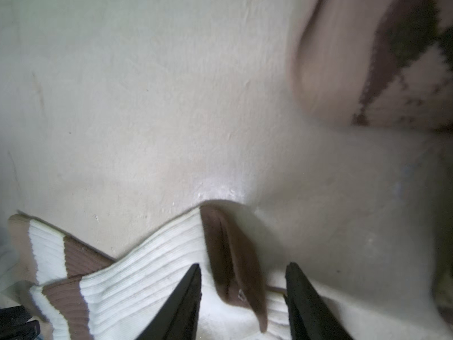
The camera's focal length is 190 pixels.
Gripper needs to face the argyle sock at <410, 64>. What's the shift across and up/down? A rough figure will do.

Right by 51 millimetres / up by 88 millimetres

